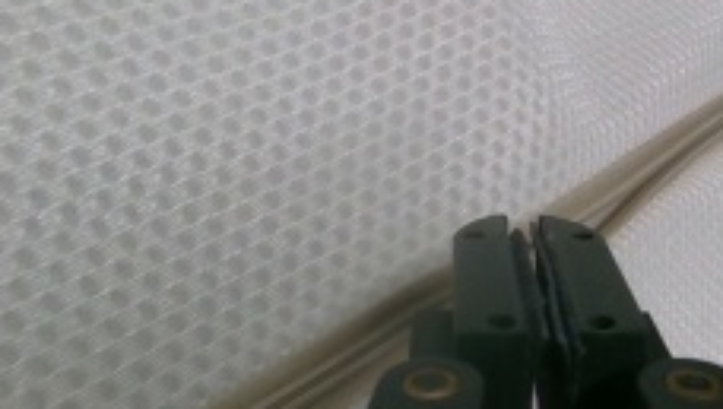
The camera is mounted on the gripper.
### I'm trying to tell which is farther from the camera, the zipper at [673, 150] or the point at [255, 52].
The zipper at [673, 150]

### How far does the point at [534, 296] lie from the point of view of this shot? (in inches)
3.6 inches

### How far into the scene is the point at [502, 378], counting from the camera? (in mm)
77 millimeters

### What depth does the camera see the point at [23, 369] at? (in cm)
8.6 centimeters

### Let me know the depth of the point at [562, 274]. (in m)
0.088 meters

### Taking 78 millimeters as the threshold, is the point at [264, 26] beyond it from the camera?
Yes

